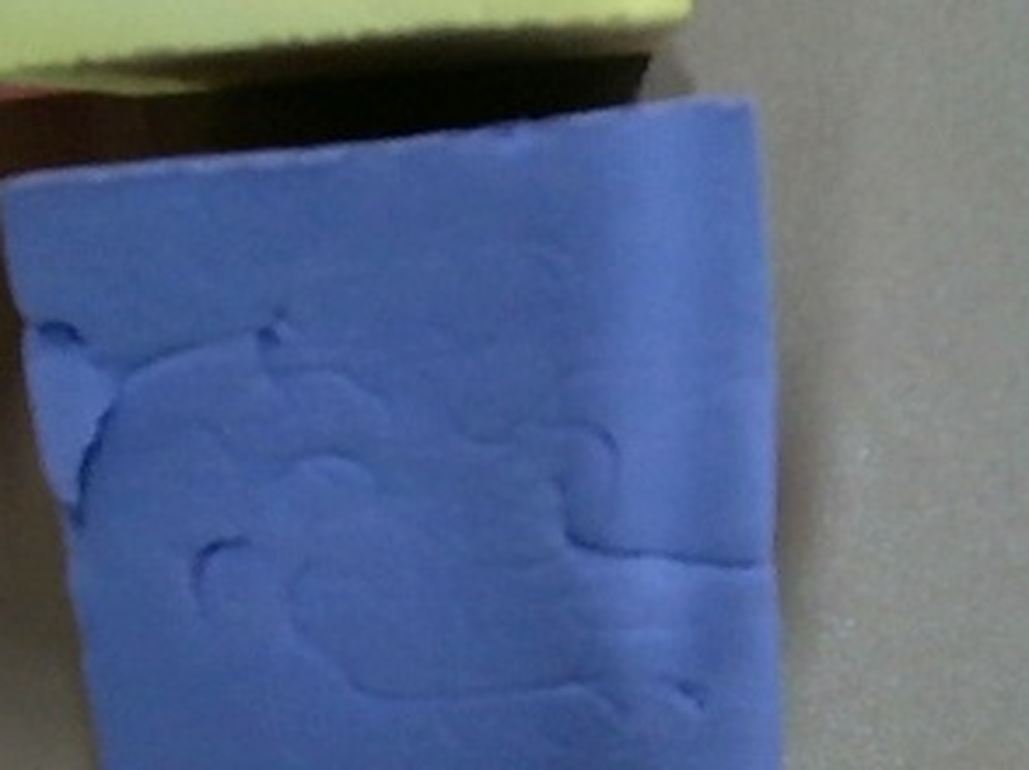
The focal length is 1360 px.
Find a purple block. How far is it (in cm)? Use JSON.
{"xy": [411, 414], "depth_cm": 10.7}
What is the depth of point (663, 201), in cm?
10.1
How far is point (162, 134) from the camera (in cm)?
15.8
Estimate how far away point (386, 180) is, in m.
0.102
